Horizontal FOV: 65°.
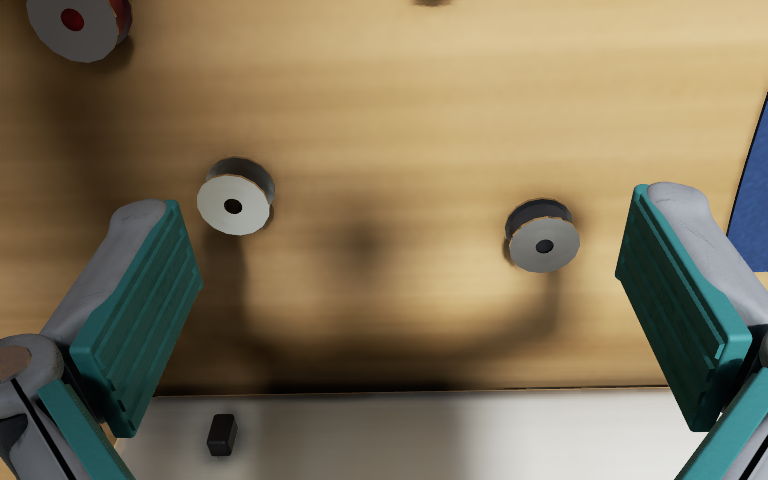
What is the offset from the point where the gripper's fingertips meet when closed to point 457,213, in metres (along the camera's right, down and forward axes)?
(0.021, -0.008, 0.071)

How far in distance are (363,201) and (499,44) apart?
6.7 cm

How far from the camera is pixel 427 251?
218mm

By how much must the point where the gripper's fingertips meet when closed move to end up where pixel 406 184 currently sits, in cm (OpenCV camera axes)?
(0.3, -1.7, 6.5)

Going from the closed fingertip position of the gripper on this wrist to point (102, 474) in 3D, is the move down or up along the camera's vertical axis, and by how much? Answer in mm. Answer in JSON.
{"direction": "down", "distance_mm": 31}

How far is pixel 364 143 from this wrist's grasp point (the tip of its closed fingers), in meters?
0.06

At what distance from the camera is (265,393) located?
0.27m

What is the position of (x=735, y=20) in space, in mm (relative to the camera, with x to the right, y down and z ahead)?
(96, -60, 167)

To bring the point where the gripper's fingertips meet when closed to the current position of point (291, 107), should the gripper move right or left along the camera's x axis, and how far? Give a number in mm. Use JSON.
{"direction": "left", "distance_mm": 33}

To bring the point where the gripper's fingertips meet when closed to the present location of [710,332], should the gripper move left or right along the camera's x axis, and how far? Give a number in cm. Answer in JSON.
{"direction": "right", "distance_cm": 4.7}

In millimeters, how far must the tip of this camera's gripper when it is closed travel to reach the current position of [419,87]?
63

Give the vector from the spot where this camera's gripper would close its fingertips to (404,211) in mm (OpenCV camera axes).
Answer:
(3, -9, 71)

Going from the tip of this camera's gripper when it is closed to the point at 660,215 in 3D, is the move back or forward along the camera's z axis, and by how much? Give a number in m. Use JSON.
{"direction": "back", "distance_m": 0.020}

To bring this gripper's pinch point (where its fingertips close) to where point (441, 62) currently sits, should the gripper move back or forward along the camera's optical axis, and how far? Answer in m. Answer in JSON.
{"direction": "forward", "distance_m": 0.039}

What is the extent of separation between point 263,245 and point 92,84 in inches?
2.94

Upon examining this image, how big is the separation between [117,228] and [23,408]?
0.04m

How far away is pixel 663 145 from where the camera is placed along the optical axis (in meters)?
0.19

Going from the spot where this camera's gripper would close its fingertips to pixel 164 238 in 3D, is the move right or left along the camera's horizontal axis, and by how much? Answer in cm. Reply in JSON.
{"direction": "left", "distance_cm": 4.9}

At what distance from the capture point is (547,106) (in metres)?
0.18

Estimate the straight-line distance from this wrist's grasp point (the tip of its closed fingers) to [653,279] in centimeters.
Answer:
5.2
